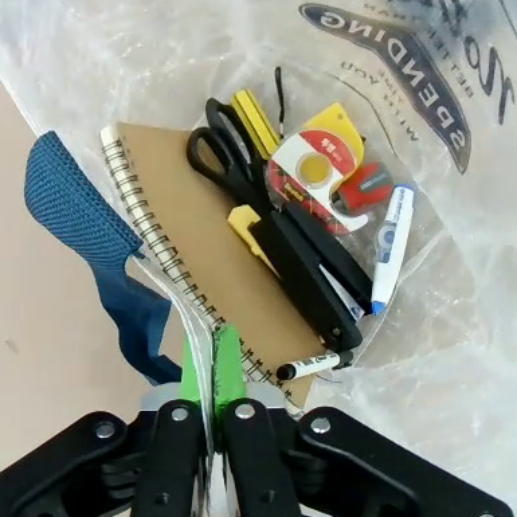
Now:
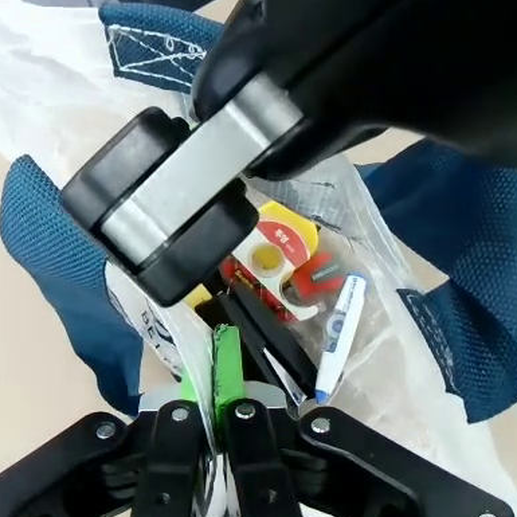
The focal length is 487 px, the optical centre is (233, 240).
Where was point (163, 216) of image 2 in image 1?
moved
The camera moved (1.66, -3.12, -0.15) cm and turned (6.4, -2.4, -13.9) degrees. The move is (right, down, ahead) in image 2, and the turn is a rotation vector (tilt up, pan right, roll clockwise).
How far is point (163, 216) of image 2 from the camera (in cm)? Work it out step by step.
In image 1: it moved, so can't triangulate
Estimated depth ~ 7.8 cm
